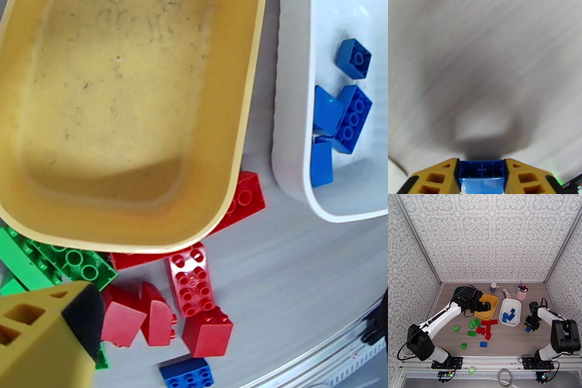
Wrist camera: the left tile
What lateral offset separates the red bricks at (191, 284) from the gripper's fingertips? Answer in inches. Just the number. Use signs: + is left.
1.4
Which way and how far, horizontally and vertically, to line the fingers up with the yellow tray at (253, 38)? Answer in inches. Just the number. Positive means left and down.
-0.5, -2.1
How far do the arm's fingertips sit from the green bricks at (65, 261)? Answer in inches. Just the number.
6.7
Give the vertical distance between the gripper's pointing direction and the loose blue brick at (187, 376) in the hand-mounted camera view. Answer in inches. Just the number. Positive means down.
8.8
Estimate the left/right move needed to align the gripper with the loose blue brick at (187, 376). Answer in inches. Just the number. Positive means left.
1.8
